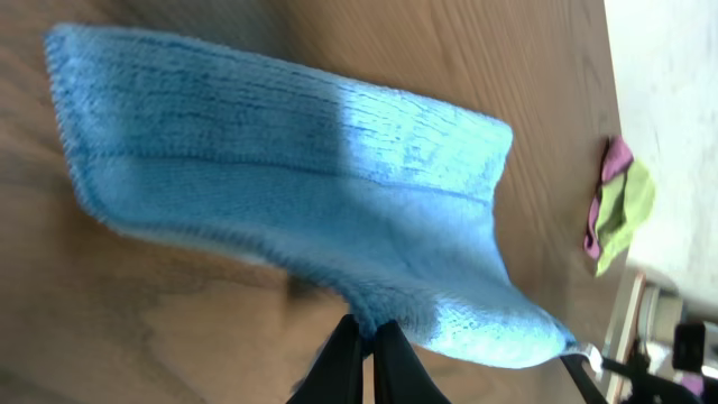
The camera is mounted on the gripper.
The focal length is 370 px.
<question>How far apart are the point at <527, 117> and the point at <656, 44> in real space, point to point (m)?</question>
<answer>About 0.362 metres.</answer>
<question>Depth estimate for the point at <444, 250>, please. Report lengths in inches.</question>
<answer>It's about 10.7 inches away.</answer>
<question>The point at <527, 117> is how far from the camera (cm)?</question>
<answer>Its depth is about 37.6 centimetres.</answer>
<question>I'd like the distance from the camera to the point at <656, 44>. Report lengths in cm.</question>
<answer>The camera is 55.0 centimetres from the point at <656, 44>.</answer>
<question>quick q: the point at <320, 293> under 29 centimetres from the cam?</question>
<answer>Yes.</answer>
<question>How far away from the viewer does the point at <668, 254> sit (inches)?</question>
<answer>I'd estimate 41.2 inches.</answer>
